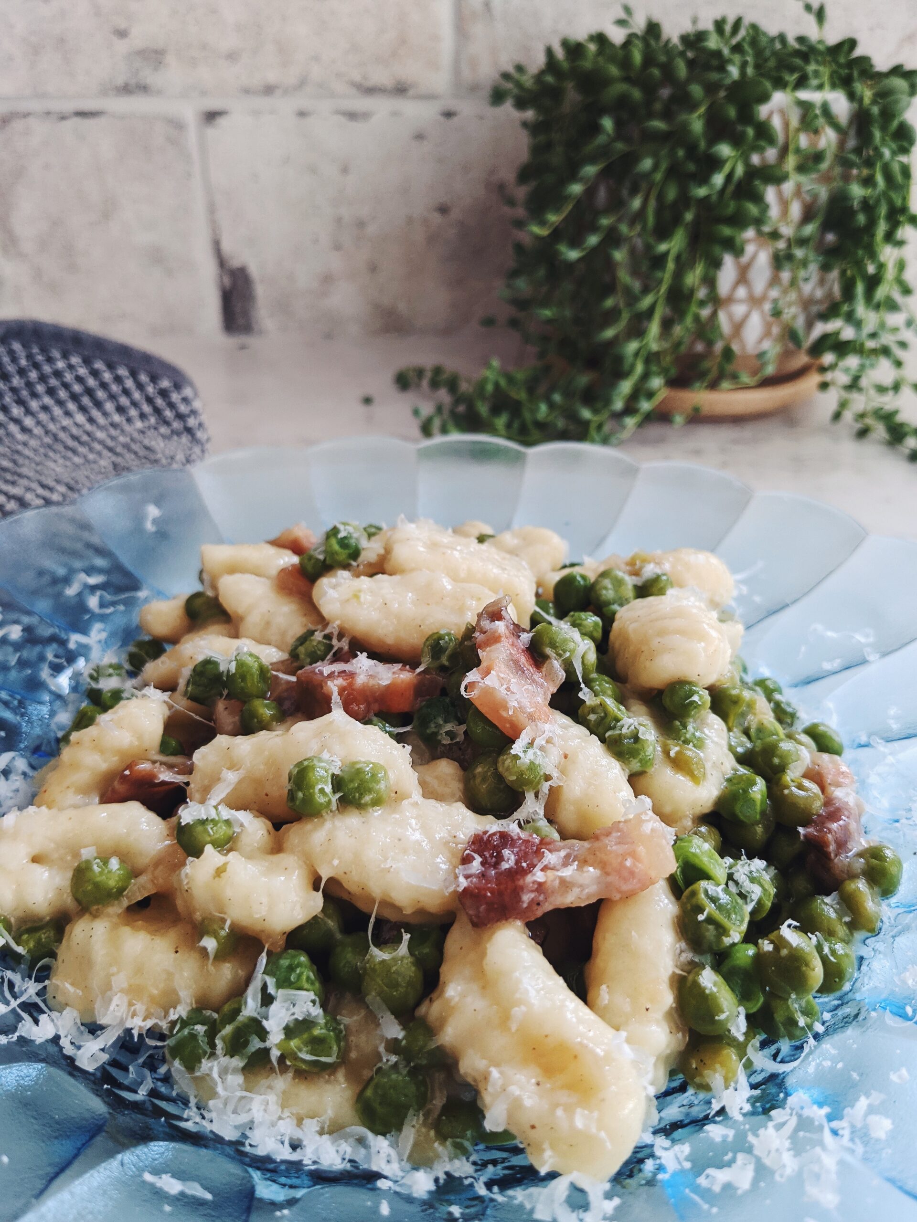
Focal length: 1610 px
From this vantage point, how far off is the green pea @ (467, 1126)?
20.0 centimetres

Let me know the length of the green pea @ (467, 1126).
1.0 centimetres

